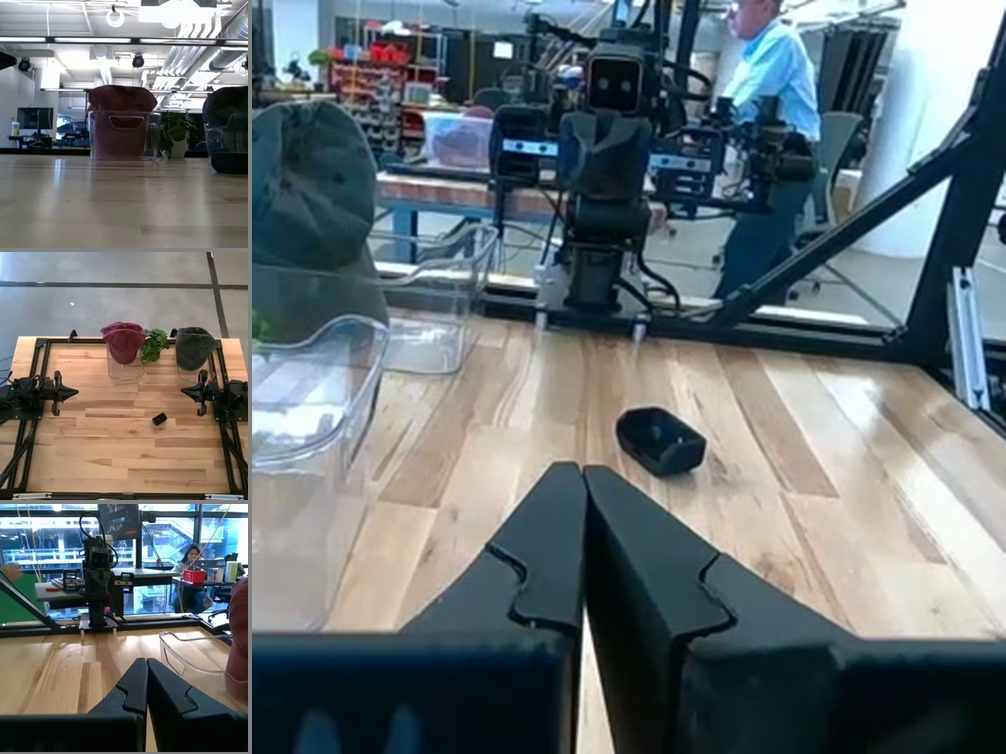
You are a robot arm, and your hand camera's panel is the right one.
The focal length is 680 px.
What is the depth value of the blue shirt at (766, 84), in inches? About 119.5 in.
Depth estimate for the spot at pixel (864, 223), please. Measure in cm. About 76.1 cm.
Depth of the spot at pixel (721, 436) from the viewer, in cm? About 59.0 cm.
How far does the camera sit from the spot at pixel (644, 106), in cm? About 61.7 cm.
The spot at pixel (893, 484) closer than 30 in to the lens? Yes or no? Yes.
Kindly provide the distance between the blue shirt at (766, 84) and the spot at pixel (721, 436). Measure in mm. About 2818 mm.
